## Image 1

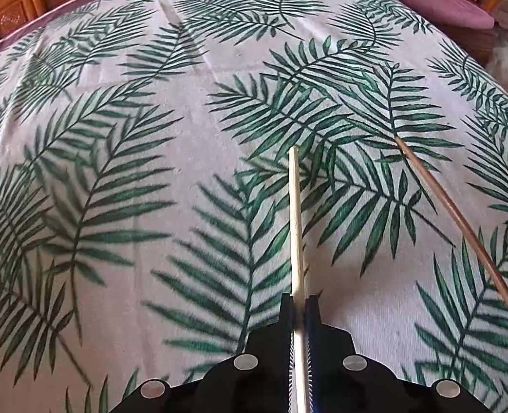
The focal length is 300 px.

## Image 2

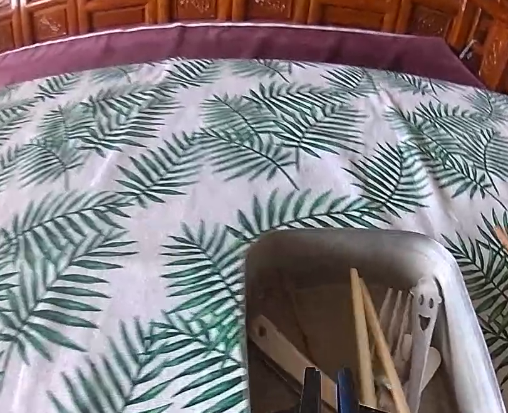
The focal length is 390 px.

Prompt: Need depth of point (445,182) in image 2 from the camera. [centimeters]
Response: 33.9

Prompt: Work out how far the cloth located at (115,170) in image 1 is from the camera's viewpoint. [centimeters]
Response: 17.0

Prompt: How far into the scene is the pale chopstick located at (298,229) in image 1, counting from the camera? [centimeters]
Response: 14.3

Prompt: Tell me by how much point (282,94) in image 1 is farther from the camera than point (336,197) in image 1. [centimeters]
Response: 4.0

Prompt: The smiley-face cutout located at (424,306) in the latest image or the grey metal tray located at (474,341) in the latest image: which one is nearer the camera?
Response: grey metal tray

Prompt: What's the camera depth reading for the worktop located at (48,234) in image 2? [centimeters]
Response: 28.5

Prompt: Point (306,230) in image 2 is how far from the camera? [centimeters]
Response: 21.4

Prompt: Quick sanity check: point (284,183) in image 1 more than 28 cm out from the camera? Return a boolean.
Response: false

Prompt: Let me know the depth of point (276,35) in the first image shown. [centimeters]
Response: 24.4

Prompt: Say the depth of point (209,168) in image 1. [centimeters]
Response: 16.8

